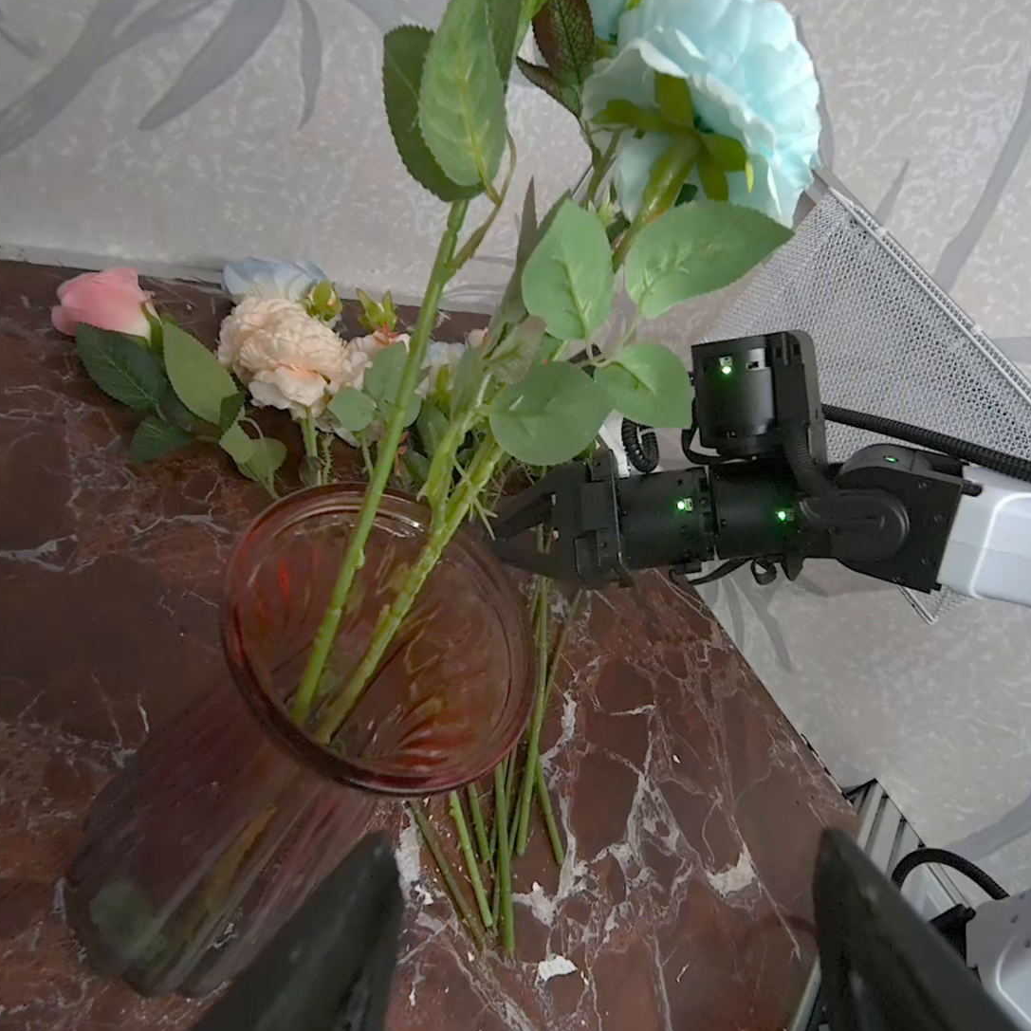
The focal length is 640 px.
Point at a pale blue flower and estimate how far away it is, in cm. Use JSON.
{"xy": [712, 35], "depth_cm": 17.5}
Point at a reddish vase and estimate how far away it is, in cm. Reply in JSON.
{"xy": [238, 805], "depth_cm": 20.9}
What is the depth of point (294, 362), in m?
0.457
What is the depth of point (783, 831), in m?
0.593
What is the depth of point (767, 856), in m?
0.559
